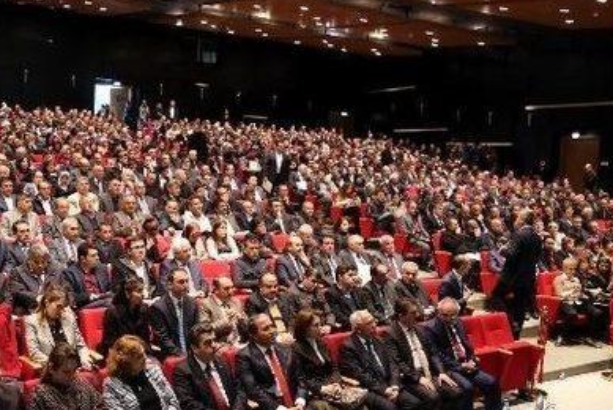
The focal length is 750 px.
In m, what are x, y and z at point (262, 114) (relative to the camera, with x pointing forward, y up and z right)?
(26.67, 3.23, -1.59)

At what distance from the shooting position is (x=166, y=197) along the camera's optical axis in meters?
10.4

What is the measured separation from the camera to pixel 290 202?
12824 millimetres

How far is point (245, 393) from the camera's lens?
4889mm

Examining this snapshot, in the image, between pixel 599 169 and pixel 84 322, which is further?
pixel 599 169

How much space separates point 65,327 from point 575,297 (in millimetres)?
6414

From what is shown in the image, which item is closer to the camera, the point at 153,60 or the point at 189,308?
the point at 189,308

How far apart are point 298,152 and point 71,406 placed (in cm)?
1251

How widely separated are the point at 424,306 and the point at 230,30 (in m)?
17.4

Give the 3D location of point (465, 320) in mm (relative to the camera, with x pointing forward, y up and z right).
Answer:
(6936, -1055, 1437)

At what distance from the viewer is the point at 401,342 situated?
5.90 m

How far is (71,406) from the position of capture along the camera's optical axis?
13.1 feet

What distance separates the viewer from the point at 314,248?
8.55 m

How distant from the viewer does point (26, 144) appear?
1341cm

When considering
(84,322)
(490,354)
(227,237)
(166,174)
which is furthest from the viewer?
(166,174)

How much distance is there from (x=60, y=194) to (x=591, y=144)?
1449cm

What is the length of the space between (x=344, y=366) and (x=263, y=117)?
21.7 m

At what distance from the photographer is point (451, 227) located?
11035 mm

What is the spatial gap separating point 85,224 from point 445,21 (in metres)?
11.9

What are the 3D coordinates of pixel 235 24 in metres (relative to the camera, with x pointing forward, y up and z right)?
(21.49, 5.19, -2.05)

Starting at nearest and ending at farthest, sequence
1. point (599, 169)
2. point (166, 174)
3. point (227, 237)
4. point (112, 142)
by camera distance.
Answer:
1. point (227, 237)
2. point (166, 174)
3. point (112, 142)
4. point (599, 169)

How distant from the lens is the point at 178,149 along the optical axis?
15.4 metres

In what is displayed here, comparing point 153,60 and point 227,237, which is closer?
point 227,237
